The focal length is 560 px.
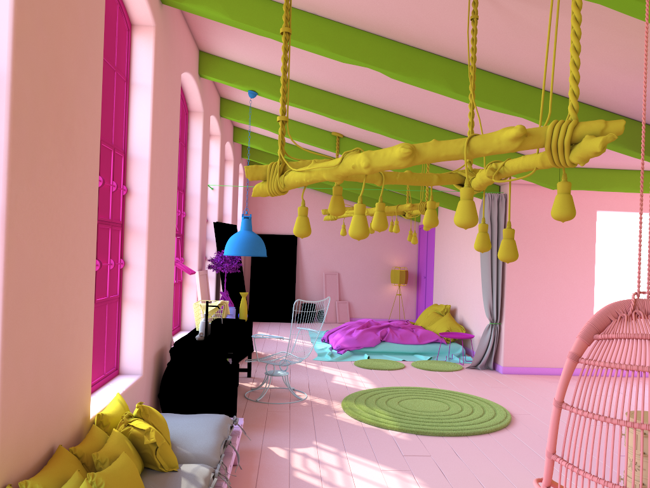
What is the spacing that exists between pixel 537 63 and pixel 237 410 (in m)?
4.52

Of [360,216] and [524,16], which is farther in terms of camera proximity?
[524,16]

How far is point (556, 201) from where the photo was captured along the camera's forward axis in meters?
2.44

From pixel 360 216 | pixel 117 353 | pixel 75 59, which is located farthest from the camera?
pixel 117 353

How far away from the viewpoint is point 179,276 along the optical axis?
6996 millimetres

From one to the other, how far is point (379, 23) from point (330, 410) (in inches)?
159

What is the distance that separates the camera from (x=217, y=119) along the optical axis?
27.9ft

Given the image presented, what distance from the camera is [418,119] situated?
6832 millimetres

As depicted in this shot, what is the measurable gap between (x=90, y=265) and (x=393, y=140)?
223 inches

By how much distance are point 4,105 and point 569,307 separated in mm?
8325

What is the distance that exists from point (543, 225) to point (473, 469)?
5035mm

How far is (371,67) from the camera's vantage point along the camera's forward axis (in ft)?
15.8

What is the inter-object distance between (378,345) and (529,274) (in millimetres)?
2887

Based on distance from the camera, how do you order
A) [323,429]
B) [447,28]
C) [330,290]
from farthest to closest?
[330,290] → [323,429] → [447,28]

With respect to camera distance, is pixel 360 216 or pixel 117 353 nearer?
pixel 360 216

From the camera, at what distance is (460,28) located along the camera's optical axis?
4248 millimetres

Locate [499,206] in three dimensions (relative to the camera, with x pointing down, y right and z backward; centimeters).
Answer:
(-68, 270, -874)

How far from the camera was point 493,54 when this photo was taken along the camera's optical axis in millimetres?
4524

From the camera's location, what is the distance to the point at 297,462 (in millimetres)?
4710

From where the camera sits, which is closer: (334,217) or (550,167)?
(550,167)

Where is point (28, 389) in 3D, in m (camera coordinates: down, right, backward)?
(0.64, -1.36, -2.57)

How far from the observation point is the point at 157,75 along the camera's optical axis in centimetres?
474

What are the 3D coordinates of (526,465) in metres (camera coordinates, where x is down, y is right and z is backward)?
(1.84, 1.73, -4.83)
